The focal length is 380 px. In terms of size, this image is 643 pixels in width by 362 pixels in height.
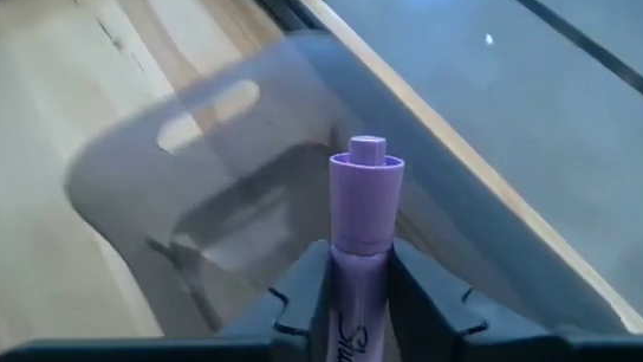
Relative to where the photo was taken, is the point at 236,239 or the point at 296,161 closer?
the point at 236,239

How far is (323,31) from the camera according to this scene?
0.925 ft

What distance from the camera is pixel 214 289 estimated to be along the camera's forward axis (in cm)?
21.1

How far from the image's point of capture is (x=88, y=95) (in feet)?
0.910

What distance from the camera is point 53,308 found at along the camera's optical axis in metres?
0.209

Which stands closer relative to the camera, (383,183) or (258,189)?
(383,183)

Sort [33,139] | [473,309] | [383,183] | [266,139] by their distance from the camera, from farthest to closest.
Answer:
[33,139]
[266,139]
[383,183]
[473,309]

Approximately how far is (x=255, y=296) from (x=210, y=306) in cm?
2.5

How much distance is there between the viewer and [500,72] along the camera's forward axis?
930 mm

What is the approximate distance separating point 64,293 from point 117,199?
3.43 inches

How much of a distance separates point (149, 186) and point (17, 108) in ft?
0.546

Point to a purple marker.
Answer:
[362,226]

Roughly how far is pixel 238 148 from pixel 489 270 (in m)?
0.150

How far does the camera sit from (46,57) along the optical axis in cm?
29.5

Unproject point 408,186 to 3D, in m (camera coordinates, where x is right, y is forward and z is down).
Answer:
(0.050, 0.221, 0.003)

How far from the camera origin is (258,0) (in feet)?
1.035

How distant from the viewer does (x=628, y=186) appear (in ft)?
2.516

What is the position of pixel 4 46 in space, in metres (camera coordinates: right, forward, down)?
(-0.247, 0.301, -0.104)
